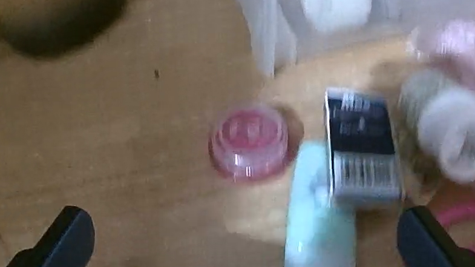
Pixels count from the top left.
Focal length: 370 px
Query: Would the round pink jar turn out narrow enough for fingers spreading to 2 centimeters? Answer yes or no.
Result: No
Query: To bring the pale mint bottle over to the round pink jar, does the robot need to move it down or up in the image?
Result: Up
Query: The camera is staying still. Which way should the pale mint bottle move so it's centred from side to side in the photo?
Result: Left
